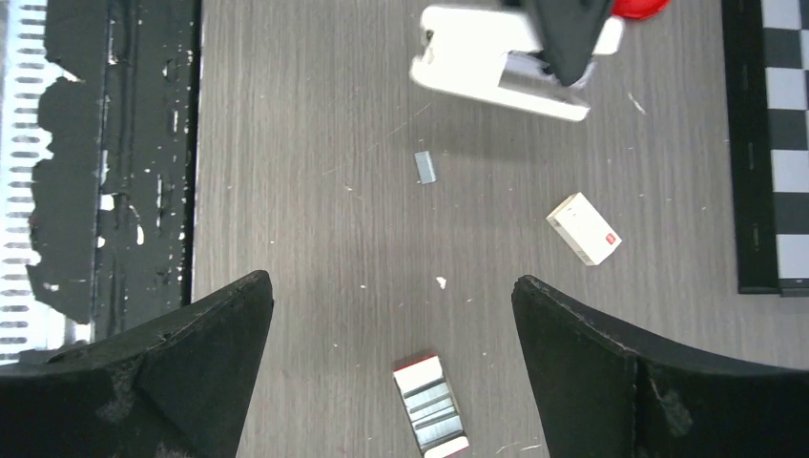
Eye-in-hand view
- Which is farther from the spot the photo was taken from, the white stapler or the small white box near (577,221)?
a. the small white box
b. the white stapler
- a
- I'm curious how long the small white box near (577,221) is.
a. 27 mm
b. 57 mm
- b
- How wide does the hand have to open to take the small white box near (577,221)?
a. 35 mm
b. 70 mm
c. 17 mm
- a
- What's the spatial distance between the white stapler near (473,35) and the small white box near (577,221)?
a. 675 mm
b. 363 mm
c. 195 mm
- c
